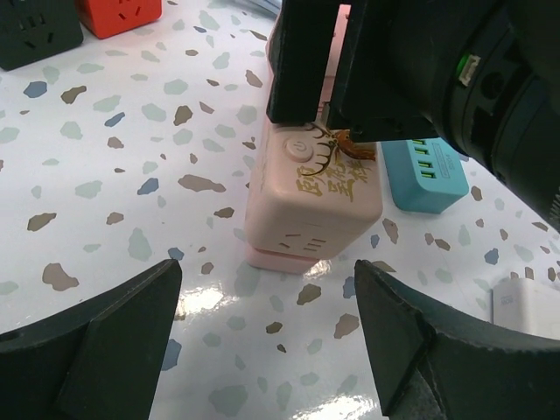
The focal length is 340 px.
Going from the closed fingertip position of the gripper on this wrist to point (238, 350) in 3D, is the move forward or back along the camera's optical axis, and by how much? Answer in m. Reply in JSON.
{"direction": "forward", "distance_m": 0.044}

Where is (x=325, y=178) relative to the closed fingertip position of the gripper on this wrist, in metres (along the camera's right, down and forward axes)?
(0.026, -0.040, 0.004)

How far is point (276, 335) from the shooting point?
0.201m

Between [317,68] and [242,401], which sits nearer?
[317,68]

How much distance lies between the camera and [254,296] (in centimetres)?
20.8

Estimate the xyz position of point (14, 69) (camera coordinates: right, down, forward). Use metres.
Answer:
(-0.184, -0.097, 0.229)

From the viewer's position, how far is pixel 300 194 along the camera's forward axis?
0.145 m

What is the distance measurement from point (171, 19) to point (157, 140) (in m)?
0.131

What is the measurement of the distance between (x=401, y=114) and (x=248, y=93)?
17.0cm

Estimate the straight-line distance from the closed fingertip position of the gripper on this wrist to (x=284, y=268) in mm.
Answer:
65

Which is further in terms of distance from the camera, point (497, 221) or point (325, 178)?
point (497, 221)

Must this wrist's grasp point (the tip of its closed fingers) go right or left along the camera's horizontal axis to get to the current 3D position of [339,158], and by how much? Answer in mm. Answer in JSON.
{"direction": "right", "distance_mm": 34}

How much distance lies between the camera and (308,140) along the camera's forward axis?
0.160 meters

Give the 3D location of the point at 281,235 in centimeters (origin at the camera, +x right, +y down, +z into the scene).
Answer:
(-0.2, 1.1, 17.0)

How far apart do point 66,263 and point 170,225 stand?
0.193ft

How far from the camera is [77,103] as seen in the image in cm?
23.1

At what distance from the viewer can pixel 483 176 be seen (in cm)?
32.0

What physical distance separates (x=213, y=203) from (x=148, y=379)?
130mm

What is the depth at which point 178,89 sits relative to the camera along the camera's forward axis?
0.261m

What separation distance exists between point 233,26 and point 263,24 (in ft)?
0.108

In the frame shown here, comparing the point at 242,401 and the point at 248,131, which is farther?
the point at 248,131

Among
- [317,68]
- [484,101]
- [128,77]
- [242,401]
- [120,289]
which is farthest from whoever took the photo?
[128,77]

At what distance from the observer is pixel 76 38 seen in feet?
0.801

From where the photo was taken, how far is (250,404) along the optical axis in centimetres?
18.1

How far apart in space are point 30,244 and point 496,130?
8.66 inches

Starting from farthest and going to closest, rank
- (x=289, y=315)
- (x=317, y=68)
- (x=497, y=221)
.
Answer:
(x=497, y=221) > (x=289, y=315) > (x=317, y=68)

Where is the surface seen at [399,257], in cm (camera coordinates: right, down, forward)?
(8.4, 3.3, 25.2)
